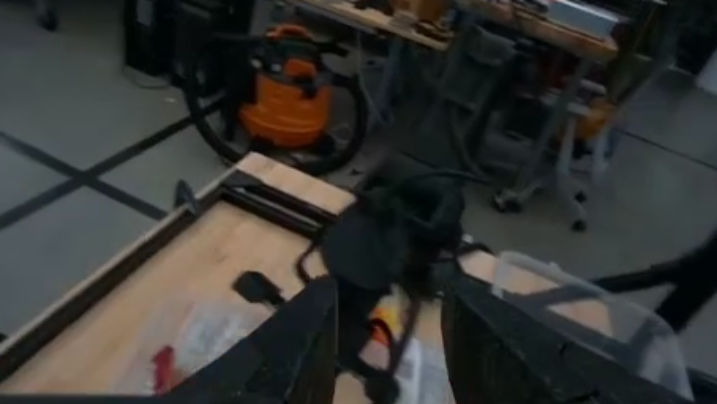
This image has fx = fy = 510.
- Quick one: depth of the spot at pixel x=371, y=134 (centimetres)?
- About 328.8 centimetres.
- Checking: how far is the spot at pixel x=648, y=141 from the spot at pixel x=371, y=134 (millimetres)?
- About 3050 millimetres.
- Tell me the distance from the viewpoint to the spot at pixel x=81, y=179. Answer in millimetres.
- About 2266 millimetres.
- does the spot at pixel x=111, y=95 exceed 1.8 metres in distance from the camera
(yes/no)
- Yes.
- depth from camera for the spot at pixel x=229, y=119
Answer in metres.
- About 2.875 metres.
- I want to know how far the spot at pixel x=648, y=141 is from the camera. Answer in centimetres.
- About 482.2 centimetres.
